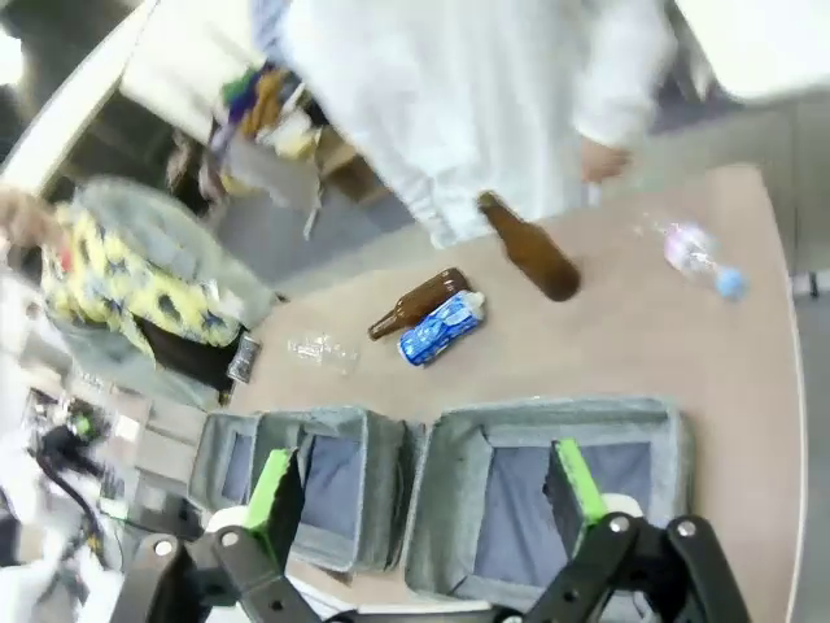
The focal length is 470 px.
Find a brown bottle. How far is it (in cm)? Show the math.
Location: (532, 249)
Opposite edges: (510, 260), (543, 228)
Size in pixels = √((543 − 510)² + (260 − 228)²) = 46 px
Actual size ≈ 5.3 cm
Distance from the camera = focal length × actual size / size in pixels = 470 × 5.3 / 46 = 54.2 cm
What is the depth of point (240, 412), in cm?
107.9
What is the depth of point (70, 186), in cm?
411.1
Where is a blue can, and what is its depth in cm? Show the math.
Location: (459, 314)
Opposite edges: (403, 357), (483, 297)
Size in pixels = √((483 − 403)² + (357 − 297)²) = 100 px
Actual size ≈ 14.5 cm
Distance from the camera = focal length × actual size / size in pixels = 470 × 14.5 / 100 = 68.2 cm
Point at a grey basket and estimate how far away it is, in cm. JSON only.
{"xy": [483, 539], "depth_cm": 50.7}
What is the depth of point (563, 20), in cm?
45.6
